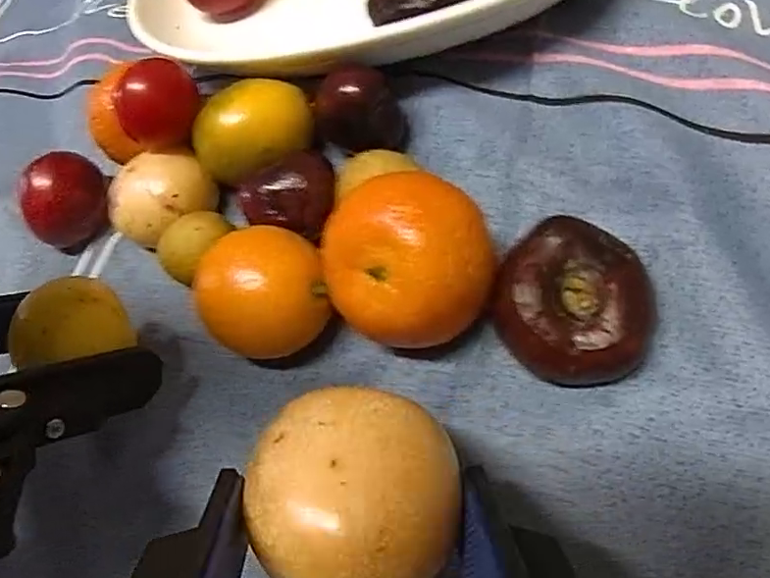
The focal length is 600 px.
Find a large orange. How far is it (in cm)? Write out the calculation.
Position in the image: (404, 246)
Endpoints: (379, 176), (436, 344)
Apparent span = √((436 − 379)² + (344 − 176)²) = 177 px
Physical span ≈ 4.3 cm
Distance = focal length × physical span / apparent span = 600 × 4.3 / 177 = 14.6 cm
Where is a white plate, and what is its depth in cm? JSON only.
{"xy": [312, 25], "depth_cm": 23.5}
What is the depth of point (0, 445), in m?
0.108
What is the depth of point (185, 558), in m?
0.090
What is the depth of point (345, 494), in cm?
10.0
